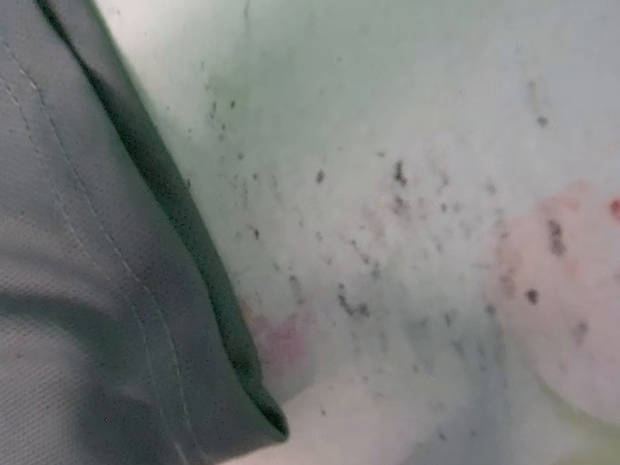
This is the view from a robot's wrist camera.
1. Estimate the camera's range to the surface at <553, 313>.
98 millimetres
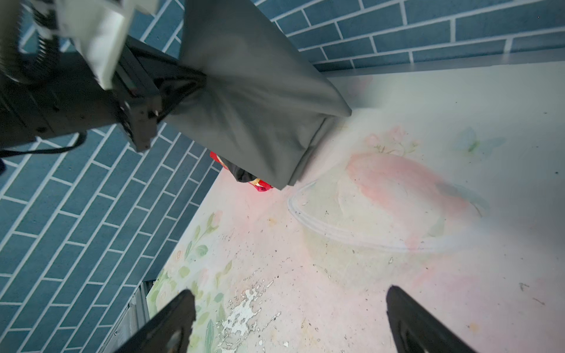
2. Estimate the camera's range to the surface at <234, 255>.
421 millimetres
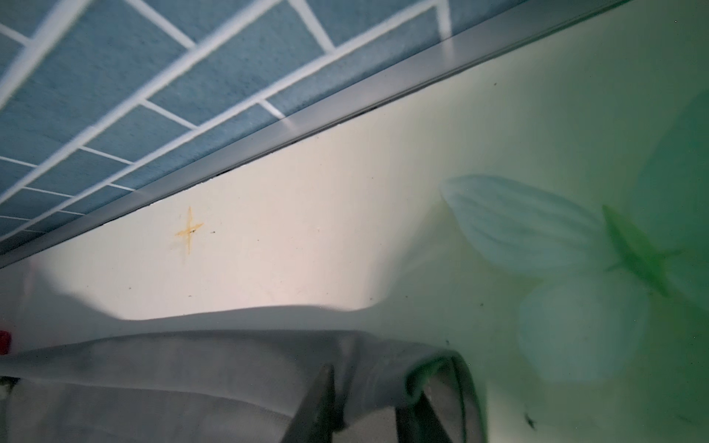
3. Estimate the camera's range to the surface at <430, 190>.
121 millimetres
